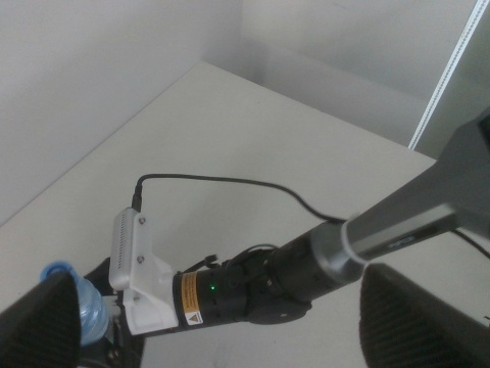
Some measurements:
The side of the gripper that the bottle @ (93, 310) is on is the left.
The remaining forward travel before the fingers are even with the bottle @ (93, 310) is 0.265 m.
